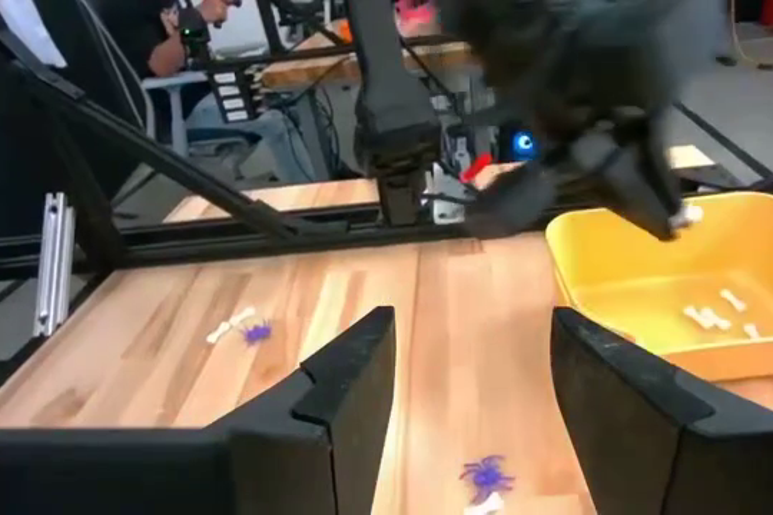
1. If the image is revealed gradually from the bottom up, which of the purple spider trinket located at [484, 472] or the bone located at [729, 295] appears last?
the bone
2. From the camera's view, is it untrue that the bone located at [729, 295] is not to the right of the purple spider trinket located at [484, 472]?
yes
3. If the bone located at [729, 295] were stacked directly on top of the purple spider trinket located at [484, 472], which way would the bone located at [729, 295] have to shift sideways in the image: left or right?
left
